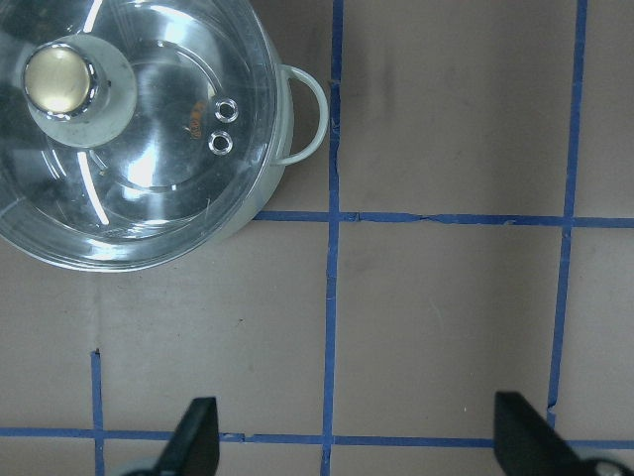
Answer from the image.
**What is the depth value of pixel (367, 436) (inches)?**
Approximately 19.2 inches.

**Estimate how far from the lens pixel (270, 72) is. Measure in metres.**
Approximately 0.326 metres.

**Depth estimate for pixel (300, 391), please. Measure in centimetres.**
Approximately 48.1 centimetres.

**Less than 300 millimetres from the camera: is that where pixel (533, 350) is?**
No.

